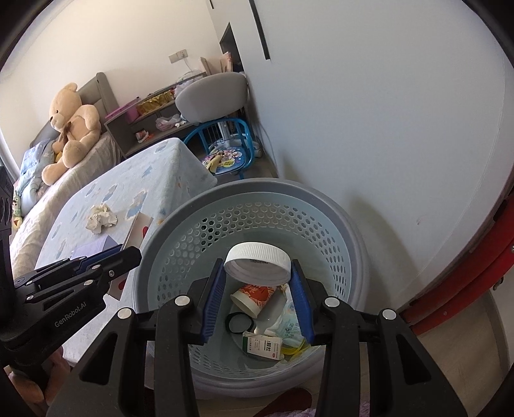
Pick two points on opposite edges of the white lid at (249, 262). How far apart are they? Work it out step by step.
Real size ≈ 3.6 cm
Endpoints: (226, 258), (290, 269)
Apparent size = √((290 − 226)² + (269 − 258)²) = 65 px
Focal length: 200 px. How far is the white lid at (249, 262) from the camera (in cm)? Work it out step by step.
Distance = focal length × real size ÷ apparent size = 200 × 3.6 ÷ 65 = 11.1 cm
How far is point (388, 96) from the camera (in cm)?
13.0
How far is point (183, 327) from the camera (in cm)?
6.4
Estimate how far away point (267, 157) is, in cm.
108.3
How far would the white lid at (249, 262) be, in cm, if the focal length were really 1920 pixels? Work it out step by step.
Distance = focal length × real size ÷ apparent size = 1920 × 3.6 ÷ 65 = 106.3 cm
